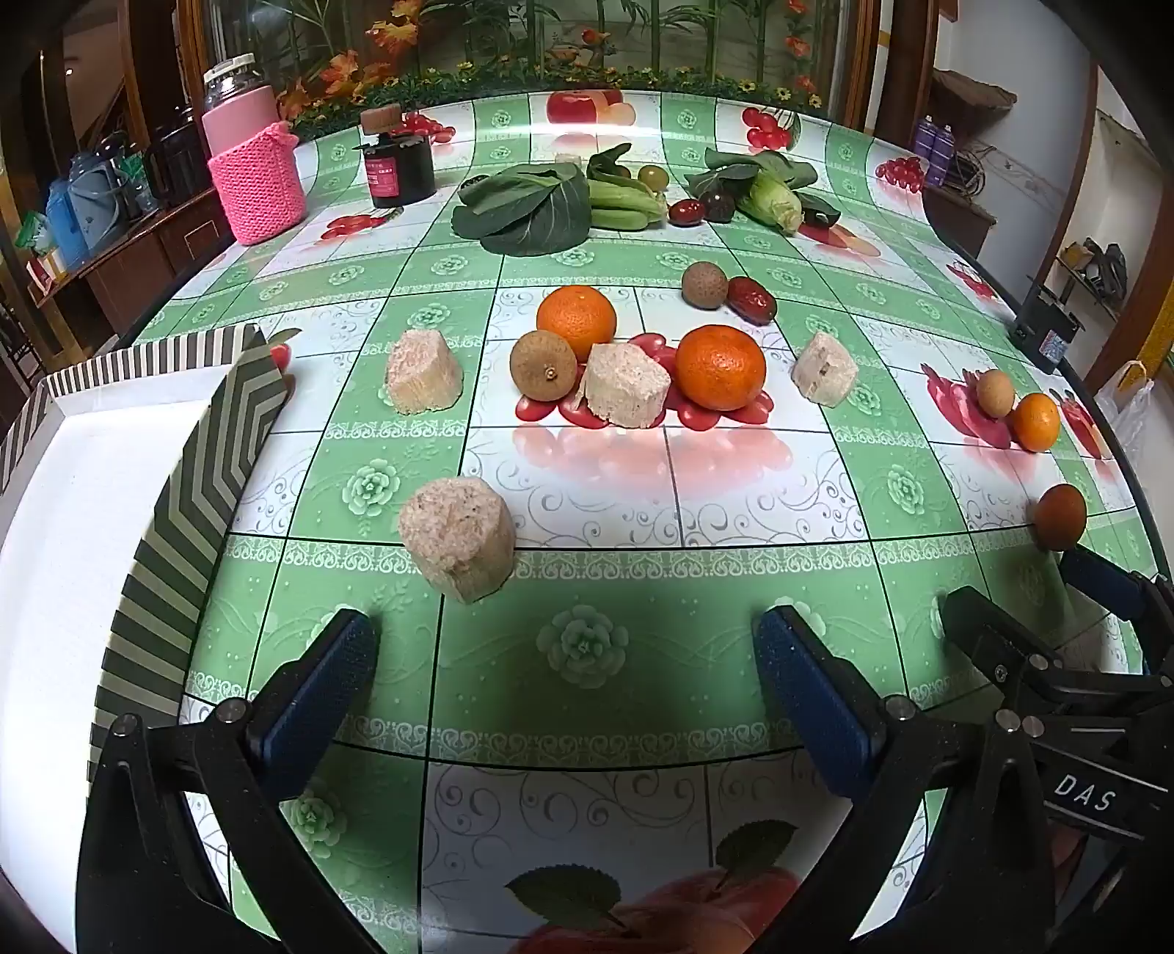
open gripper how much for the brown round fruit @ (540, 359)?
Around 0.9 inches, I'd say.
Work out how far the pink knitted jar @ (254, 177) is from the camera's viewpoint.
The pink knitted jar @ (254, 177) sits about 9.7 inches away.
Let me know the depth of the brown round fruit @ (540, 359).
5.8 inches from the camera.
